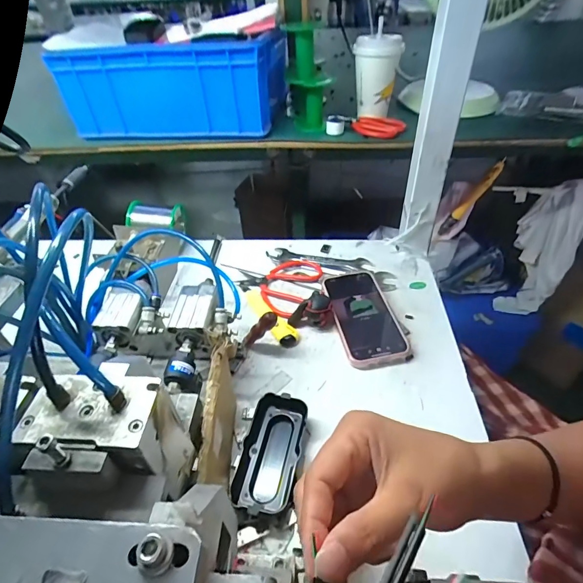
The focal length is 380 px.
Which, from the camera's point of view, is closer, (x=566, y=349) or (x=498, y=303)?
(x=498, y=303)

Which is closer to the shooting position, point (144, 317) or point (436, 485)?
point (436, 485)

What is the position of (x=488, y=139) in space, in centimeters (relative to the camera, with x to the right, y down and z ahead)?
(29.2, -22.6, 56.5)

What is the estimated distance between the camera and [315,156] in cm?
63.3

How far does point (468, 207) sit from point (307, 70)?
43.5 centimetres

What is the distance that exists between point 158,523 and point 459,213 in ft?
2.703

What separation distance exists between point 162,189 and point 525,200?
171.5 cm

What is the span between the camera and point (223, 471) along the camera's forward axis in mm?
354

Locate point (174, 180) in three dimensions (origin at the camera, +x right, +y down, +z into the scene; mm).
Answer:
(-597, -567, 1932)

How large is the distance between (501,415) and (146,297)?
1.523 feet

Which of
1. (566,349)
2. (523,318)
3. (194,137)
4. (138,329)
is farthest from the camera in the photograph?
(566,349)

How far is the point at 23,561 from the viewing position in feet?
0.450

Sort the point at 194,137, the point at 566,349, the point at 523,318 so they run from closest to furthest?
the point at 194,137, the point at 523,318, the point at 566,349

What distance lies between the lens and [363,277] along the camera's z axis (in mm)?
541

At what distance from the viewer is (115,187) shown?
2.027 meters

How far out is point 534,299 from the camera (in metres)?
0.923

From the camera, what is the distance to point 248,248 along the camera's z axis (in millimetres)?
626

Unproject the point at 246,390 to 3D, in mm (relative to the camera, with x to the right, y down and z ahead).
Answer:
(-51, 112, 431)

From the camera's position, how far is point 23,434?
198 mm

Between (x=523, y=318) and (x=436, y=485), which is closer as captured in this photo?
(x=436, y=485)

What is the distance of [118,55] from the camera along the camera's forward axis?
54.2cm

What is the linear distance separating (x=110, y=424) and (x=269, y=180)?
60.30 inches

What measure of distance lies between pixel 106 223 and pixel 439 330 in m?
2.170
